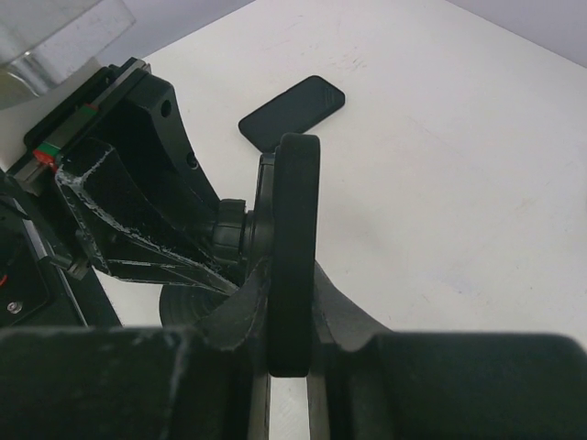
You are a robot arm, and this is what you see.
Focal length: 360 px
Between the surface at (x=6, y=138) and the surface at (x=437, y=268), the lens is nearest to the surface at (x=6, y=138).
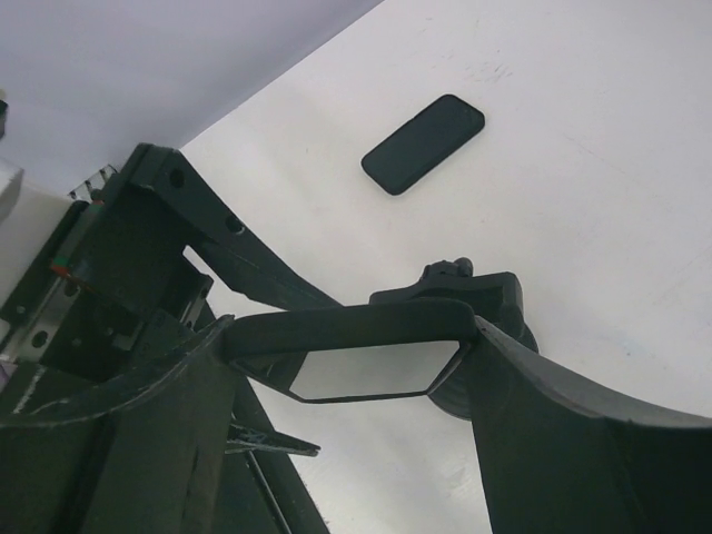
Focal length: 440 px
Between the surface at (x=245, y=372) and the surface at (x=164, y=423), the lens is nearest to the surface at (x=164, y=423).
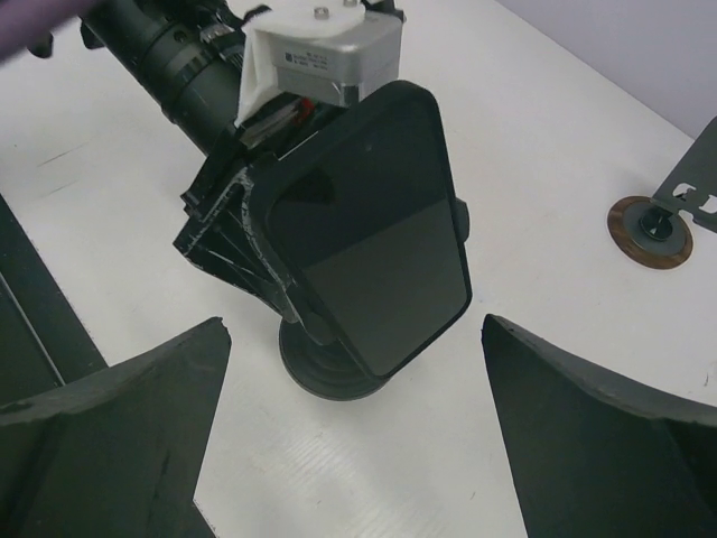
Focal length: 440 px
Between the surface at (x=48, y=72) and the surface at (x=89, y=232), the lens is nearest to the surface at (x=89, y=232).
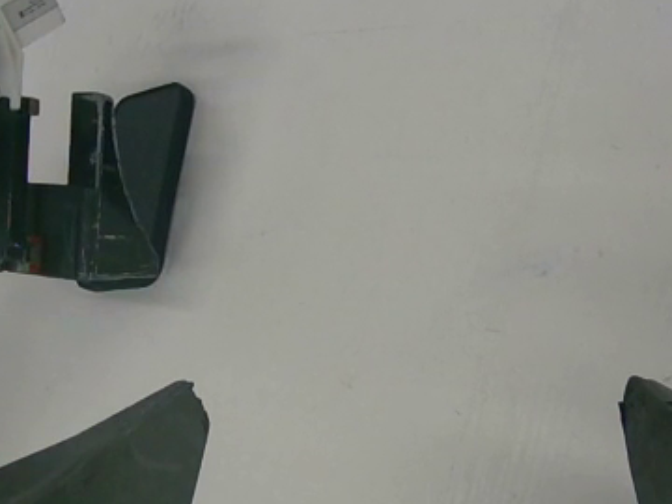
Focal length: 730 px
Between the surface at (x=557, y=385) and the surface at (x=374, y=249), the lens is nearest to the surface at (x=557, y=385).
